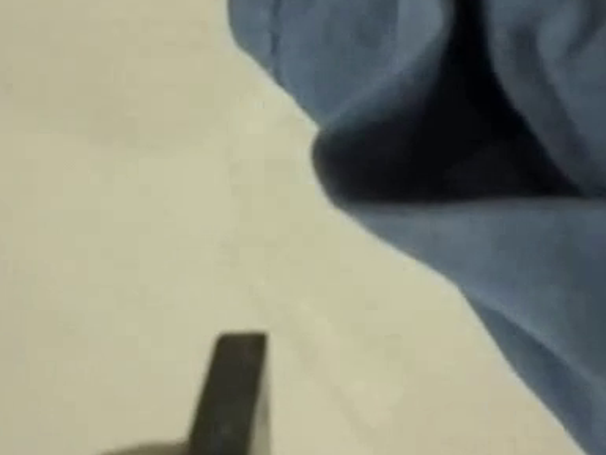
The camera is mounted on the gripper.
Input: Judge whether the spot at pixel column 303, row 214 lies more than 60 cm away from the camera.
Output: No
Input: Judge whether the spot at pixel column 454, row 348 lies more than 21 cm away from the camera.
Output: Yes
Input: Judge whether the spot at pixel column 206, row 29 lies more than 86 cm away from the camera.
Output: No
Input: Judge whether the spot at pixel column 543, row 63 lies more than 40 cm away from the camera.
Output: No
Input: Judge whether the spot at pixel column 472, row 33 lies more than 10 cm away from the camera.
Output: Yes
